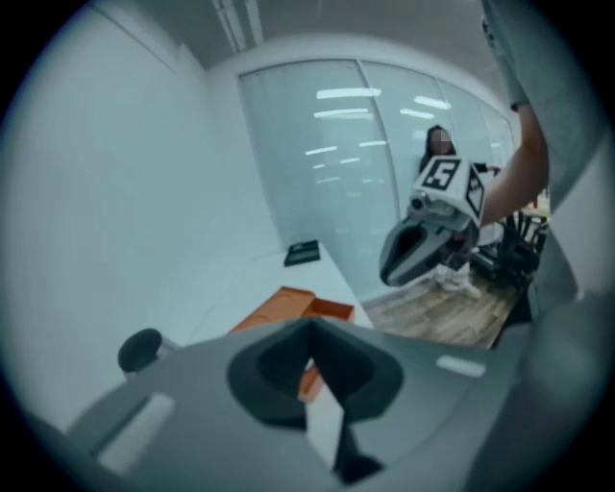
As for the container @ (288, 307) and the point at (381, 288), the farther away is the point at (381, 288).
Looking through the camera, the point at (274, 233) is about 1106 millimeters away.
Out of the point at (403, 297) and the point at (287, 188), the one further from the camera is the point at (403, 297).
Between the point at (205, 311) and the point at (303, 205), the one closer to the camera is the point at (205, 311).
